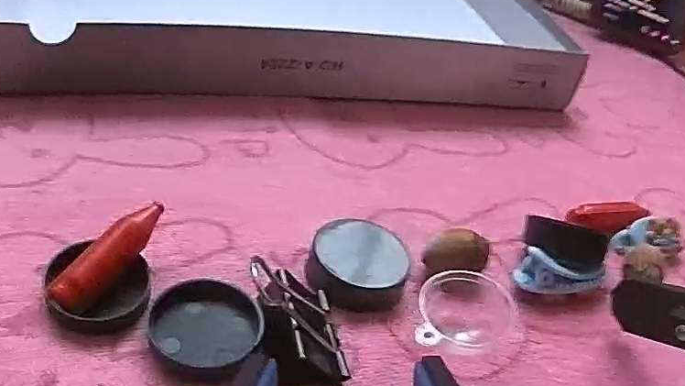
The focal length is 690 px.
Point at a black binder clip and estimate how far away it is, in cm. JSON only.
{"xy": [303, 330], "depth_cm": 18.9}
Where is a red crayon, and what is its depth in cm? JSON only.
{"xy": [106, 252], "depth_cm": 19.4}
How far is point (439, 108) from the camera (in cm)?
33.3
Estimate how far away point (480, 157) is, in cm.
30.8
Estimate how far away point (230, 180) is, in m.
0.259
